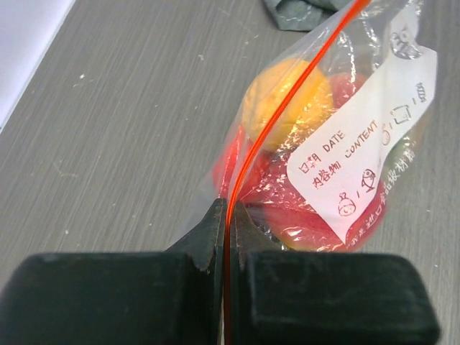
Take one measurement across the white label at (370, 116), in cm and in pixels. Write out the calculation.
True size ≈ 11.2 cm
Edge pixels: (312, 207), (416, 45)
Apparent size = √((416 − 312)² + (207 − 45)²) = 193 px
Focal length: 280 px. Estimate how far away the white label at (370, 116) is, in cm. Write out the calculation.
Distance from the camera = focal length × true size / apparent size = 280 × 11.2 / 193 = 16.2 cm
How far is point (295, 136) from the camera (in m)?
0.158
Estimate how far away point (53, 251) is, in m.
0.377
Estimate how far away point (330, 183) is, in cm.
15.0
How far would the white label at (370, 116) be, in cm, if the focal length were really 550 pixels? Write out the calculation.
Distance from the camera = focal length × true size / apparent size = 550 × 11.2 / 193 = 31.9 cm
